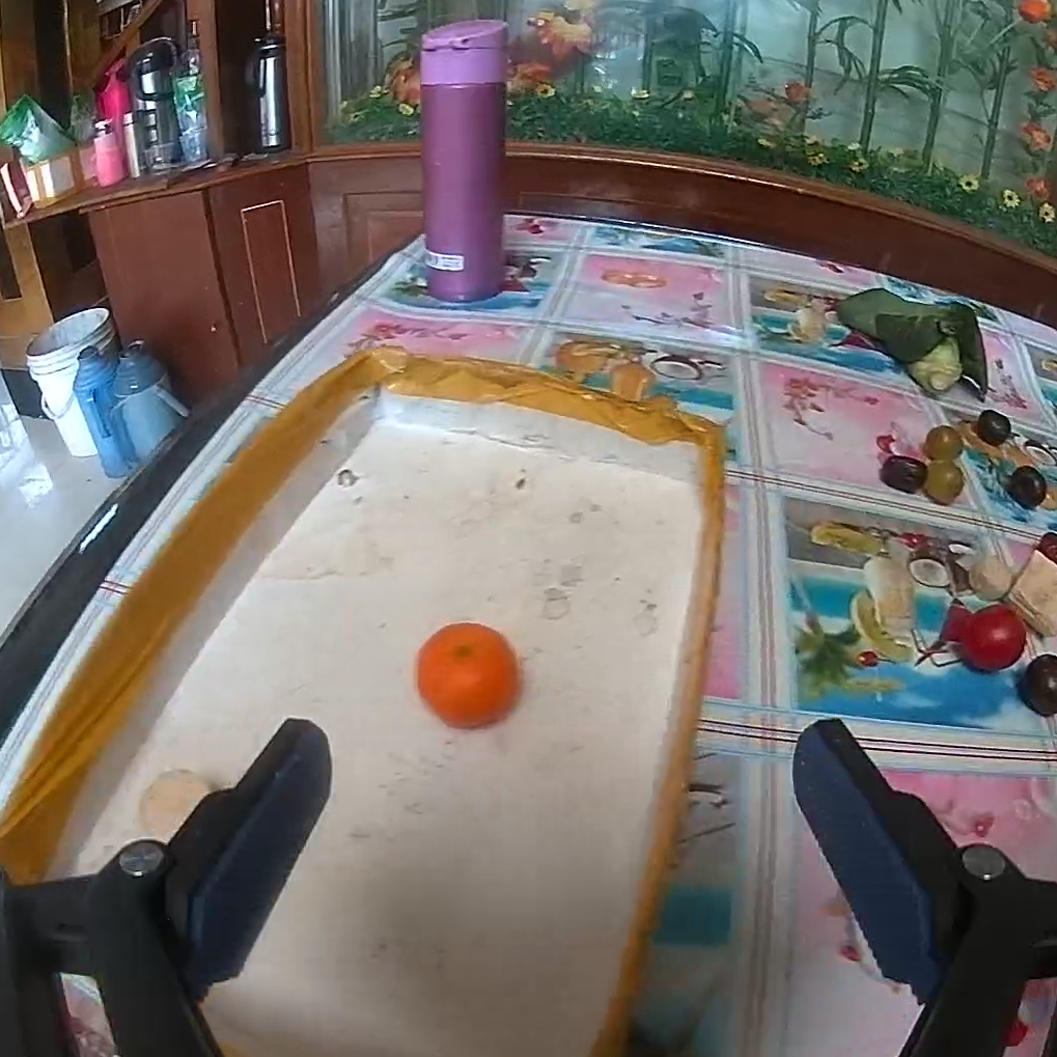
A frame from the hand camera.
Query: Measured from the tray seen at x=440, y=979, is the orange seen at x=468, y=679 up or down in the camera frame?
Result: up
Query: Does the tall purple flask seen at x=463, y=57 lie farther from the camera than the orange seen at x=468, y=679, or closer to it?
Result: farther
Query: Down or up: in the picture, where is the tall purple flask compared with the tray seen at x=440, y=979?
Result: up
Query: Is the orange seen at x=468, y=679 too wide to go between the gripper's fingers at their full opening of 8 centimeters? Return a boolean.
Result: False
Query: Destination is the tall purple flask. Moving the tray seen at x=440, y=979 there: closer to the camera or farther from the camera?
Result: farther
